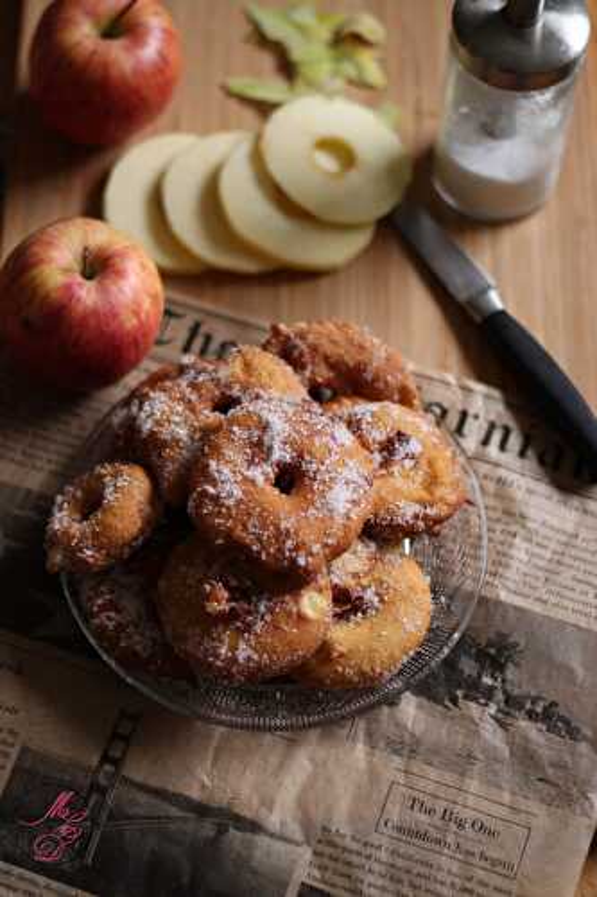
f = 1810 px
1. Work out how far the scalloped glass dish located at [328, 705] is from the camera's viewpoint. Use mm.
About 773 mm.
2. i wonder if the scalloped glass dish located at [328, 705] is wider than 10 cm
Yes.
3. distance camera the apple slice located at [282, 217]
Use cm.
About 90.3 cm.
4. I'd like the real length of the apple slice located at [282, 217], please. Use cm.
About 7.6 cm.
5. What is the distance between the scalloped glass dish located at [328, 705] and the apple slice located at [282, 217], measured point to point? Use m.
About 0.261 m.
